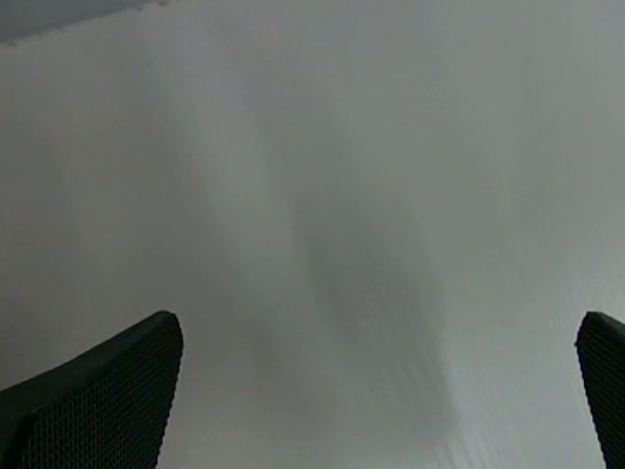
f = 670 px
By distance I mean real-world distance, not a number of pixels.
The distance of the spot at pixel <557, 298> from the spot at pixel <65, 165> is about 16.5 cm.
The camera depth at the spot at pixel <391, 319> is 21.8 cm.
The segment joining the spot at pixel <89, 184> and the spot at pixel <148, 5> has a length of 6.1 cm.
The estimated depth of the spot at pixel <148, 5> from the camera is 22.7 cm.
